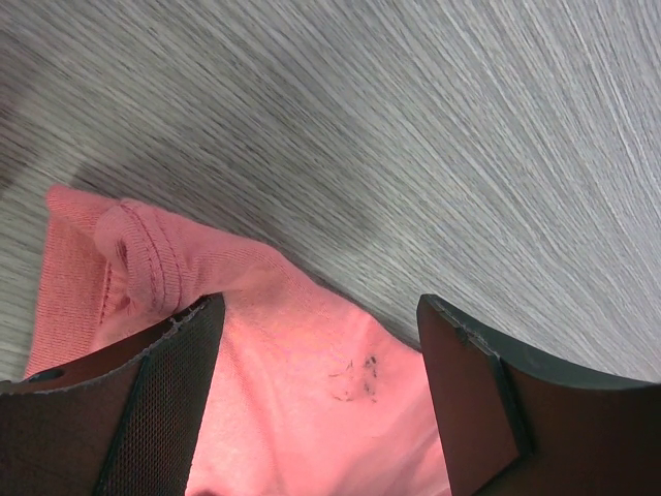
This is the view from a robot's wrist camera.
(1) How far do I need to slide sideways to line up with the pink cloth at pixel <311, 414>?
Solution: 0.6 cm left.
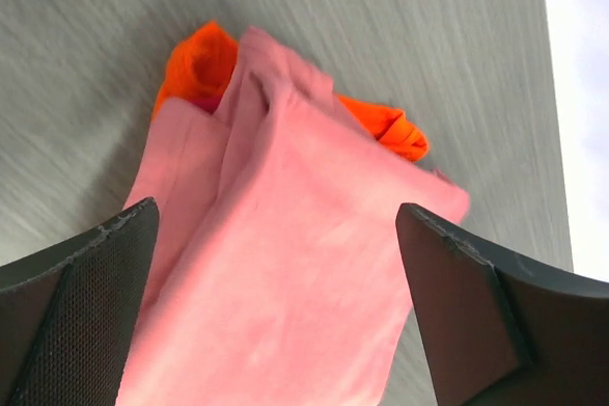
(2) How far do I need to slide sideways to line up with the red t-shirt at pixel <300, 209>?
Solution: 0.9 cm right.
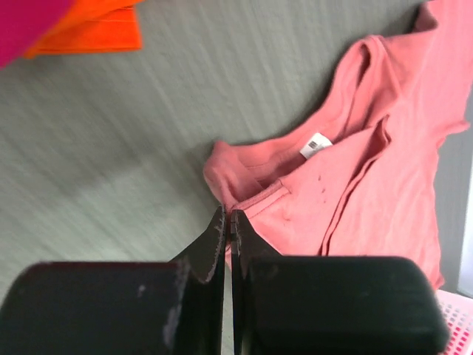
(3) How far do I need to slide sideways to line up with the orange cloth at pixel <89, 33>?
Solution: 6.3 cm left.
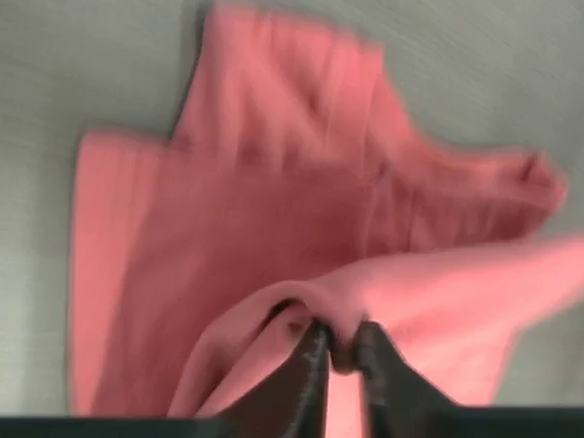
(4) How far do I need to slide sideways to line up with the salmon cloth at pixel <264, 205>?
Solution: 3.9 cm left.
